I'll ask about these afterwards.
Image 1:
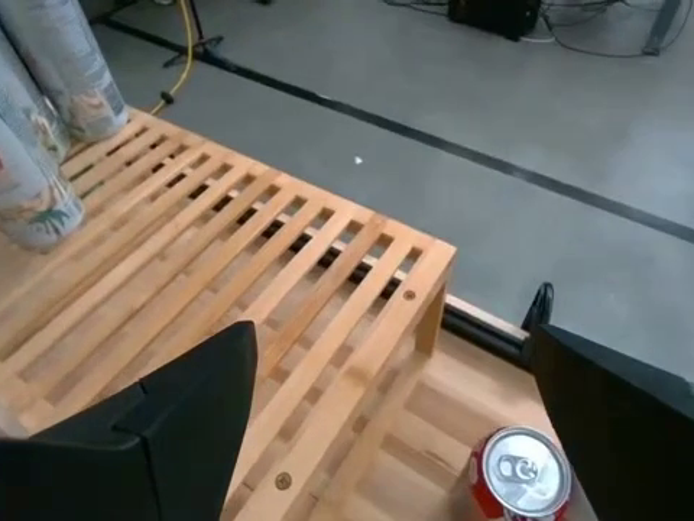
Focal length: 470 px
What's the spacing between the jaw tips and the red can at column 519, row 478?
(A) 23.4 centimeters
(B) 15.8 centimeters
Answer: A
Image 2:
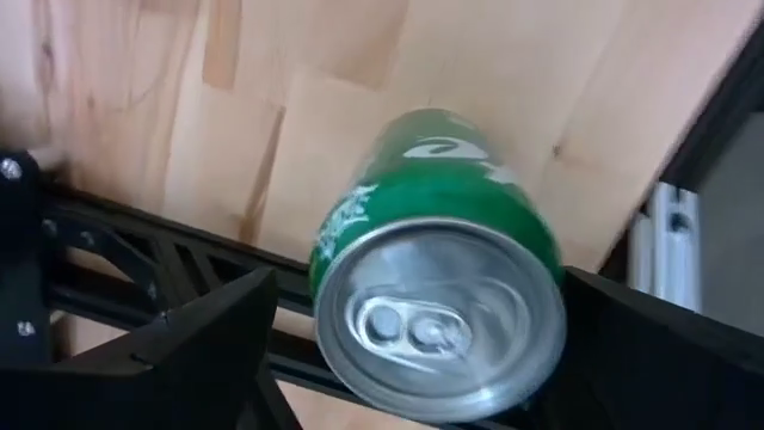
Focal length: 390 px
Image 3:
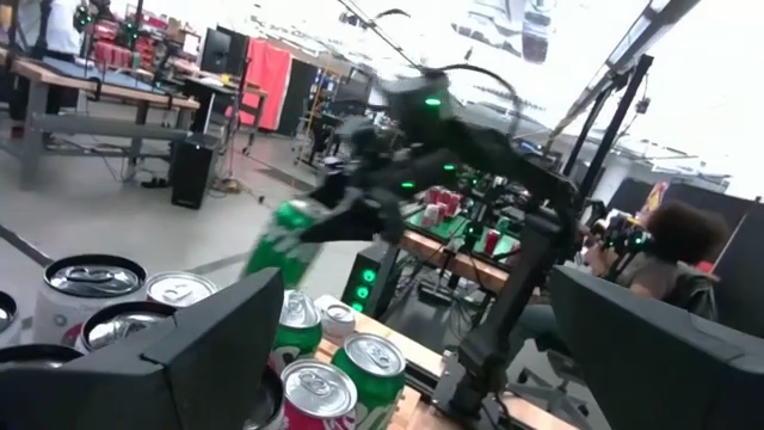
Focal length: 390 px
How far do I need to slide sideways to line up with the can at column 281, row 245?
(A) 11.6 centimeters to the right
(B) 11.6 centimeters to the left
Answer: B
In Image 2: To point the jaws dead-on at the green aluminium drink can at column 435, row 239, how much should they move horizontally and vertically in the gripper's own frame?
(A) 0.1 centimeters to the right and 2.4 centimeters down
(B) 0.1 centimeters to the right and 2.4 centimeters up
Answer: B
